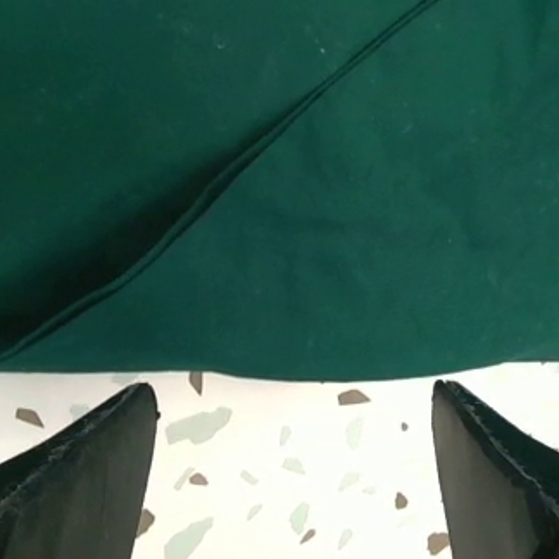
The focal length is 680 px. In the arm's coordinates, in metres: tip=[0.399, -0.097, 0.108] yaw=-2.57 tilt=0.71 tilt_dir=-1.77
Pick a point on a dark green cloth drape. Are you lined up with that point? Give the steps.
Dark green cloth drape: at (283, 118)
Spot straight below the gripper: (167, 273)
Offset right in the image ~ 0.045 m
Offset up in the image ~ 0.046 m
Image right, in the arm's axes = (cos(yaw), sin(yaw)) = (cos(-2.57), sin(-2.57)) = (-0.841, -0.541)
Image up, in the arm's axes = (-sin(yaw), cos(yaw)) = (0.541, -0.841)
Move = offset right * image right + offset up * image up = 0.045 * (-0.841, -0.541) + 0.046 * (0.541, -0.841) = (-0.013, -0.063) m
Target = tip + move = (0.399, -0.097) + (-0.013, -0.063) = (0.386, -0.160) m
Distance to move = sqrt((-0.013)**2 + (-0.063)**2) = 0.064 m
Lined up (within 0.02 m)? 0.064 >= 0.02, so no
